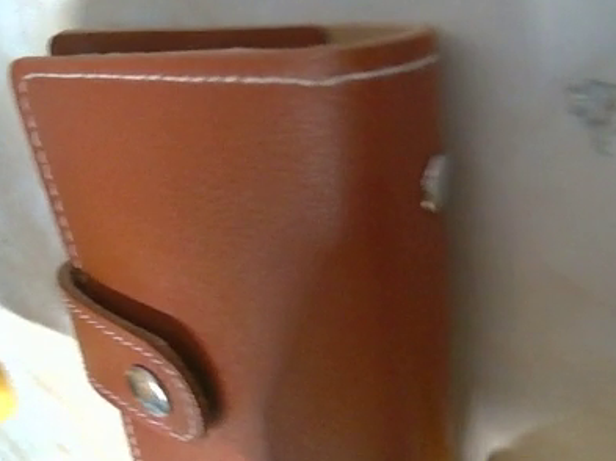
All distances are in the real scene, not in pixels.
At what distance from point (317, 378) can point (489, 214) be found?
3.0 centimetres

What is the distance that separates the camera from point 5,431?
0.848 ft

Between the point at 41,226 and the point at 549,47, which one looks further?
the point at 41,226

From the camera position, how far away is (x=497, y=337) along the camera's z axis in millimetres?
77

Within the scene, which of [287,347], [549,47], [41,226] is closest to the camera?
[549,47]

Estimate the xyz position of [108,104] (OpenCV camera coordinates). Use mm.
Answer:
(-27, -17, 88)

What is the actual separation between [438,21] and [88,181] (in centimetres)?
6.0

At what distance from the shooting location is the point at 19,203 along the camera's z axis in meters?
0.156

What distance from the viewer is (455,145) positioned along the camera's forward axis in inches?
2.79

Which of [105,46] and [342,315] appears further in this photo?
[105,46]

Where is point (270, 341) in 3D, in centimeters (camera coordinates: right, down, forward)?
(-0.5, 1.5, 8.3)

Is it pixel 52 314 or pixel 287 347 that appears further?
pixel 52 314

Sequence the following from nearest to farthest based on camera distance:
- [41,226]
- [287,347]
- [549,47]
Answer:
[549,47] < [287,347] < [41,226]

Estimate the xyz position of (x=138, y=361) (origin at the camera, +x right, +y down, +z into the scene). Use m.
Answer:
(-0.027, 0.021, 0.101)

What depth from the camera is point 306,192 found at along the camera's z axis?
6.8 cm

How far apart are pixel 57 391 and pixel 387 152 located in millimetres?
167

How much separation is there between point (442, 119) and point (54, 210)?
0.239 ft

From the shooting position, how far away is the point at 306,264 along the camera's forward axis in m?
0.073

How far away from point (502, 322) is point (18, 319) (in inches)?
6.35

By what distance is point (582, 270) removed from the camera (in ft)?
0.217

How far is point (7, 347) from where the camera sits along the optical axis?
0.689 feet

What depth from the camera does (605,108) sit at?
0.192 feet

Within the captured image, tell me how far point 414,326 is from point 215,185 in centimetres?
3.0
